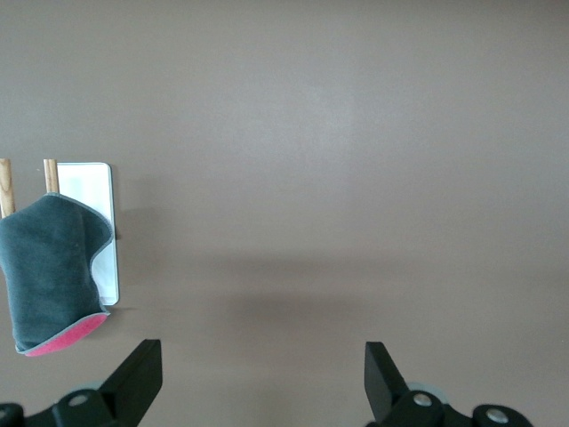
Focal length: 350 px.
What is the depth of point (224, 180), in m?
0.56
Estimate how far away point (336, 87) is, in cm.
53.0
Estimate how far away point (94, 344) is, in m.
0.60
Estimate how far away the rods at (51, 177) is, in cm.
48.8
